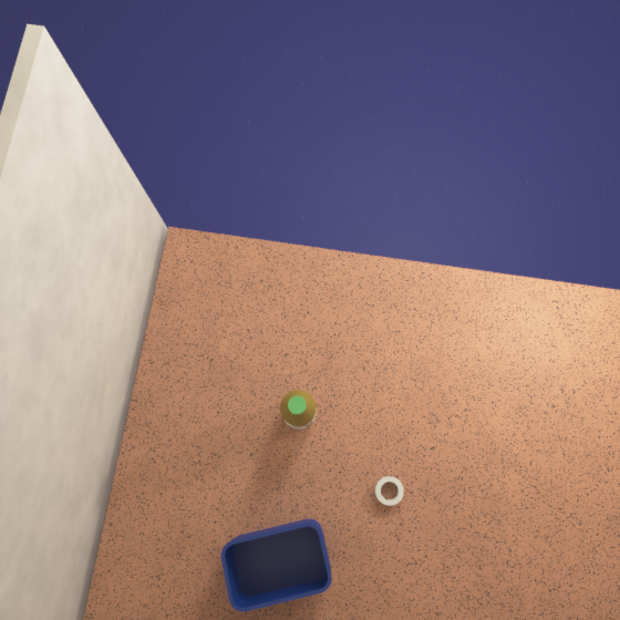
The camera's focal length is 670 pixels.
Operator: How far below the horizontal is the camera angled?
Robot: 76 degrees
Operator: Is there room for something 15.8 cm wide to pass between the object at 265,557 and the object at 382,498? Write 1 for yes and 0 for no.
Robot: 0
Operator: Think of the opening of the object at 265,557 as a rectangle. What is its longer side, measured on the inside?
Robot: 15.5 cm
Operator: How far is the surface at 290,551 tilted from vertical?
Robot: 90 degrees
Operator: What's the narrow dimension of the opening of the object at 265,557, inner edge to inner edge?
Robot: 9.7 cm
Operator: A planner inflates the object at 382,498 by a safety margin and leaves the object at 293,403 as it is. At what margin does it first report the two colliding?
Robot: 15.7 cm
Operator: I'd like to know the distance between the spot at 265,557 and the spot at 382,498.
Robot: 23.0 cm
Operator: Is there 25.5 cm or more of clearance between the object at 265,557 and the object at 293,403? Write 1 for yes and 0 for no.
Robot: 0
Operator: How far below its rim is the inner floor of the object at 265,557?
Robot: 10.4 cm
